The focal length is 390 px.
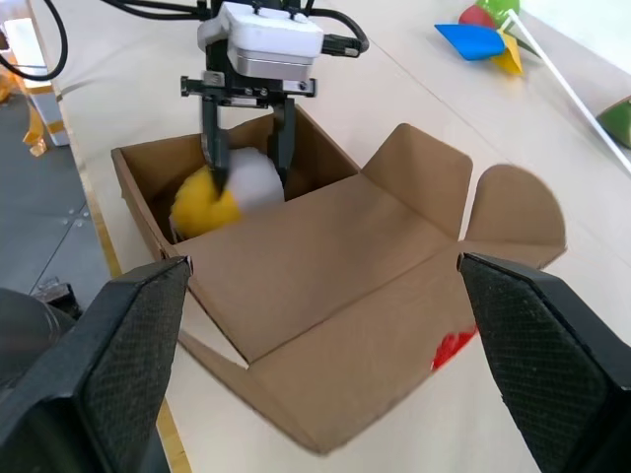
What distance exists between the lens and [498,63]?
22.71 inches

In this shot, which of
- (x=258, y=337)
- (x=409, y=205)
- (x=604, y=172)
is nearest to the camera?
(x=258, y=337)

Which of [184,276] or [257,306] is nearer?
[184,276]

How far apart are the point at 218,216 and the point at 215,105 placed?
0.074 metres

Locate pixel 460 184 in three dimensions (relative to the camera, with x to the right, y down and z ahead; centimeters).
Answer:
(10.7, -3.5, 27.1)

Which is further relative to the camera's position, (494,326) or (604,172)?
(604,172)

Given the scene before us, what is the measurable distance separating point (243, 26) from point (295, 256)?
0.442ft

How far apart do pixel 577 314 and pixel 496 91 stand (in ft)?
1.825

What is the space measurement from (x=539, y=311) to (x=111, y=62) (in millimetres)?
496

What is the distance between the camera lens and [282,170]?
303 mm

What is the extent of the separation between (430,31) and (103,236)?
58.5cm

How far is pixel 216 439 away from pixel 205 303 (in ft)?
0.251

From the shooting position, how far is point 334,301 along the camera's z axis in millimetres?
237

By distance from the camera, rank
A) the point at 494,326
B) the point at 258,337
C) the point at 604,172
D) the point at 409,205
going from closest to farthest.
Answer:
the point at 494,326, the point at 258,337, the point at 409,205, the point at 604,172

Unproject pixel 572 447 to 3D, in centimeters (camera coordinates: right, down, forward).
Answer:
(4.2, 3.4, 6.1)

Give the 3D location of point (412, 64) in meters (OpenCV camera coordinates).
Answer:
(0.148, -0.241, 0.545)

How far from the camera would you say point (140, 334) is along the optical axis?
0.070 meters

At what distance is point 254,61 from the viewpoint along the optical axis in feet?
0.664

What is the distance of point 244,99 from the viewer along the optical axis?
0.259 metres

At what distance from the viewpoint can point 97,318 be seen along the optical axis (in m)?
0.065

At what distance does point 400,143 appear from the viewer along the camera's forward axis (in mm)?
290

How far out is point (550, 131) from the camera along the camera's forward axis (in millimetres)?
489

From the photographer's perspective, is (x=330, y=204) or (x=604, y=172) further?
(x=604, y=172)
